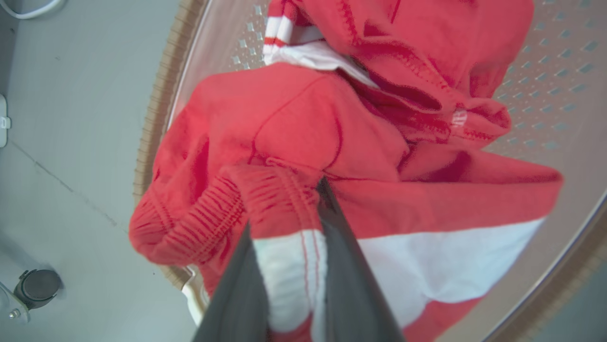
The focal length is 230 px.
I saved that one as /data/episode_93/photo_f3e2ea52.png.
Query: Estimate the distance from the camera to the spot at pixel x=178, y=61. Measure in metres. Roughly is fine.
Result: 0.14
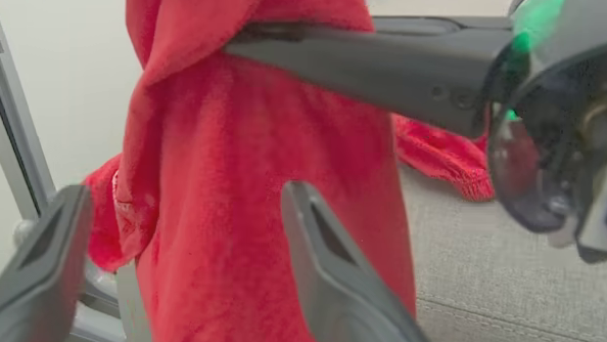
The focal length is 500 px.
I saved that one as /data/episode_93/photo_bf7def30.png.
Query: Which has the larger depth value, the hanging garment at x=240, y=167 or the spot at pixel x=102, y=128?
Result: spot at pixel x=102, y=128
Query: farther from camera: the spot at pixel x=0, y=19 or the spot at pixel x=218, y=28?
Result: spot at pixel x=0, y=19
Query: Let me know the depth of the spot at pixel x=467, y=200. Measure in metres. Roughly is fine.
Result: 0.41
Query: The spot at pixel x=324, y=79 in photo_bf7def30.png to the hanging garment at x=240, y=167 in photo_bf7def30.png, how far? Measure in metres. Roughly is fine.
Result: 0.04
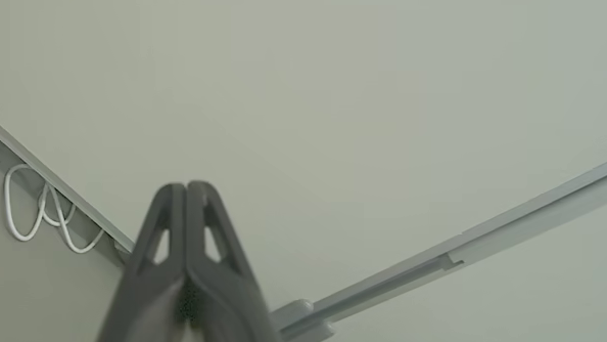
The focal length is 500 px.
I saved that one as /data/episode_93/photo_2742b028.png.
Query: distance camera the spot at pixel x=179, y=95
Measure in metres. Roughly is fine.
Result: 0.70
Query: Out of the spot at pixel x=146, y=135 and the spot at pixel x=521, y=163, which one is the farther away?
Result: spot at pixel x=521, y=163
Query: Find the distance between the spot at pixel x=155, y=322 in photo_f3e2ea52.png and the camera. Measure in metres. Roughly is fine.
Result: 0.40
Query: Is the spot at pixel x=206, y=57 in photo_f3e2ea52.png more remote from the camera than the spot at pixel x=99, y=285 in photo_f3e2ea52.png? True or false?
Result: False.
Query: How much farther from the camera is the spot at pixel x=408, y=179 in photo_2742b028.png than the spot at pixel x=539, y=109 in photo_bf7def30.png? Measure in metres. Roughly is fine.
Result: 0.72
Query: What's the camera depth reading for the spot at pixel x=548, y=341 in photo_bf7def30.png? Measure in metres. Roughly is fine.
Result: 0.34
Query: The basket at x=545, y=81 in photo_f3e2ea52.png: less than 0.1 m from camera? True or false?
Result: False.
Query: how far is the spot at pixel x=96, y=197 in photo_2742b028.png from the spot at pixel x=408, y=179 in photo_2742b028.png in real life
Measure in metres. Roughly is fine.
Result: 0.50
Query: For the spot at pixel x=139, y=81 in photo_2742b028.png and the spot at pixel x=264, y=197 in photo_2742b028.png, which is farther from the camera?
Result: spot at pixel x=264, y=197 in photo_2742b028.png
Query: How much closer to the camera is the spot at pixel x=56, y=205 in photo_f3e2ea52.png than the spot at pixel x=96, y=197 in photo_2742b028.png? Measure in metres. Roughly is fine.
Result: 0.39
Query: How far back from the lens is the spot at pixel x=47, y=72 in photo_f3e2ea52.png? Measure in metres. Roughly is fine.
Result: 0.35
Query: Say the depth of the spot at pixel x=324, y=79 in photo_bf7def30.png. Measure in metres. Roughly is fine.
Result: 0.15
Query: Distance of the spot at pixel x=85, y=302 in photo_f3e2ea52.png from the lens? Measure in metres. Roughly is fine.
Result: 0.42
